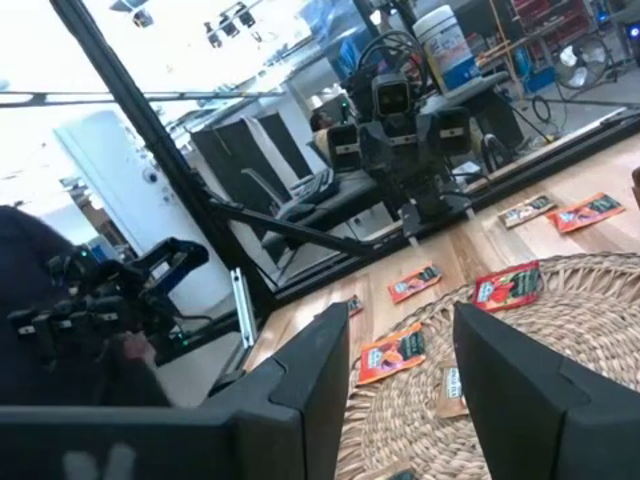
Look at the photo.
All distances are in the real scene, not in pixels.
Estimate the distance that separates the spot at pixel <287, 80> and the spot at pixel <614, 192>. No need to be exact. 4577 mm
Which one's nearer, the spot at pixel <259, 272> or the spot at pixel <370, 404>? the spot at pixel <370, 404>
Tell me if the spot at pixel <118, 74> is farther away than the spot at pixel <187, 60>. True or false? false
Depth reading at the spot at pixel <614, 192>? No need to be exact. 510 mm
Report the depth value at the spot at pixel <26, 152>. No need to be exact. 4168 mm
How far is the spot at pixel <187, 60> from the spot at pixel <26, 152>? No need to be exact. 1704 mm
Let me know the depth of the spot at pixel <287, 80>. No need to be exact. 4720 mm
